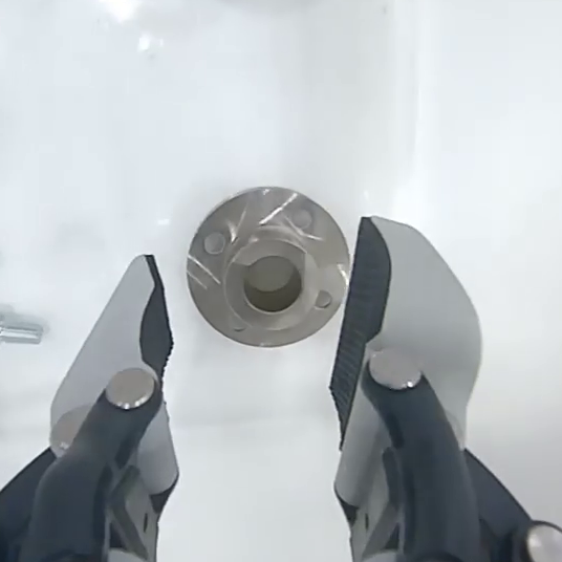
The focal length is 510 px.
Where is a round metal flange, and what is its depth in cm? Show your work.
Pixel: (269, 258)
Edge pixels: (267, 188), (267, 346)
Apparent size = 346 - 188 = 158 px
Real size ≈ 5.5 cm
Depth = focal length · real size / apparent size = 510 · 5.5 / 158 = 17.8 cm
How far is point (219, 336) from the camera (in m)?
0.186
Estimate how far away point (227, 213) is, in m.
0.168
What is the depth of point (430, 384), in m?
0.088
